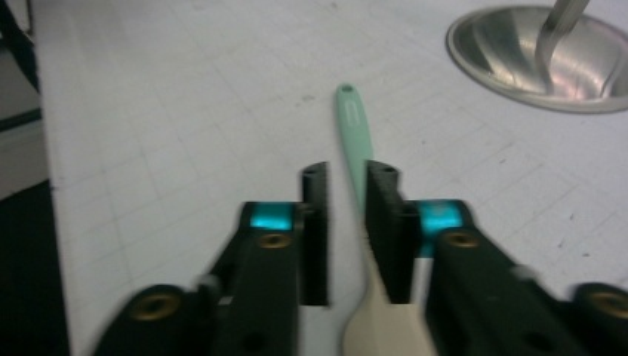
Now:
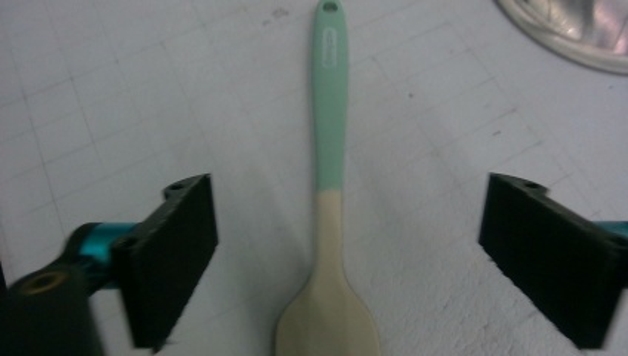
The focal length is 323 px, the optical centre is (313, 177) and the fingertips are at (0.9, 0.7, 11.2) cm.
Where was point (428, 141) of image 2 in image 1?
[447, 172]
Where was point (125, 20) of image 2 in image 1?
[187, 112]
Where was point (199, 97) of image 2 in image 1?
[248, 158]
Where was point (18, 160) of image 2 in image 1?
[92, 219]
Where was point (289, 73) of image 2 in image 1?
[322, 135]
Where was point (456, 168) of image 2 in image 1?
[477, 190]
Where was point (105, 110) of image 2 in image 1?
[170, 174]
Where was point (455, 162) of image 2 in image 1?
[474, 185]
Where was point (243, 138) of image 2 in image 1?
[289, 184]
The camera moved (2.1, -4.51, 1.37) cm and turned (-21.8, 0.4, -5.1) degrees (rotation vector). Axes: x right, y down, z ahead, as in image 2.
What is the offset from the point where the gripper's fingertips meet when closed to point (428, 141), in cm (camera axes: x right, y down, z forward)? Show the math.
Match in image 1: (447, 172)
Lens distortion: small
With the camera's turn undone = (447, 172) rotated by (21.8, -0.4, 5.1) degrees = (460, 56)
Parallax in y = 56 - 141 = -85 px
Pixels from centre = 56 - 177 = -121 px
Depth = (focal length · move down - pixels from centre · move ahead) / parallax = (323 · (-4.51) - (-121) · 1.37) / (-85) = (-1456.73 - (-165.77)) / (-85) = -1290.96 / (-85) = 15.2 cm
Right of the camera = (x - centre x) · depth / focal length = (428 - 313) · 15.2 / 323 = 5.4 cm
Down from the camera = (y - centre y) · depth / focal length = (141 - 177) · 15.2 / 323 = -1.7 cm
From the fingertips = (right, down, depth) - fingertips = (5.4, -1.7, 15.2) - (0.9, 0.7, 11.2) = (4.5, -2.4, 4.0) cm
Would closing now pinch that exact spot? no
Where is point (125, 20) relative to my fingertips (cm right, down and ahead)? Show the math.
Match in image 1: (187, 112)
Lens distortion: small
With the camera's turn undone = (187, 112) rotated by (21.8, -0.4, 5.1) degrees = (175, -49)
Parallax in y = -49 - 20 = -69 px
Pixels from centre = -49 - 177 = -226 px
Depth = (focal length · move down - pixels from centre · move ahead) / parallax = (323 · (-4.51) - (-226) · 1.37) / (-69) = (-1456.73 - (-309.62)) / (-69) = -1147.11 / (-69) = 16.6 cm
Right of the camera ≈ -9.8 cm
Down from the camera ≈ -8.2 cm
From the fingertips = (right, down, depth) - fingertips = (-9.8, -8.2, 16.6) - (0.9, 0.7, 11.2) = (-10.7, -8.9, 5.4) cm
Would closing now pinch that exact spot? no
